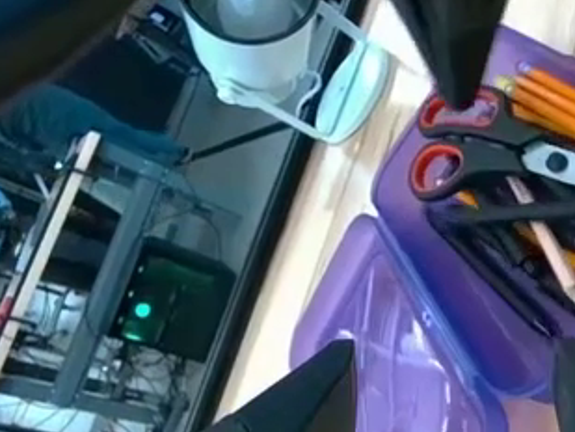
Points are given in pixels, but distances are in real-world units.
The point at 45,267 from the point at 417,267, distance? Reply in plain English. Roughly 292.9 cm.
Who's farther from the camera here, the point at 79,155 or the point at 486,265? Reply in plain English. The point at 79,155 is the farther one.
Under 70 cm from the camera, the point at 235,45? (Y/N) Y.
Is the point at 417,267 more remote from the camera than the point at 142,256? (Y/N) N.
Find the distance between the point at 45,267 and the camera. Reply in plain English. That's 303.6 cm.
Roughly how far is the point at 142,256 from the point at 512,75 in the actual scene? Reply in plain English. Around 288.0 cm.
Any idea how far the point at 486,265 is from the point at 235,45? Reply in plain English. Somewhere around 26.4 cm.
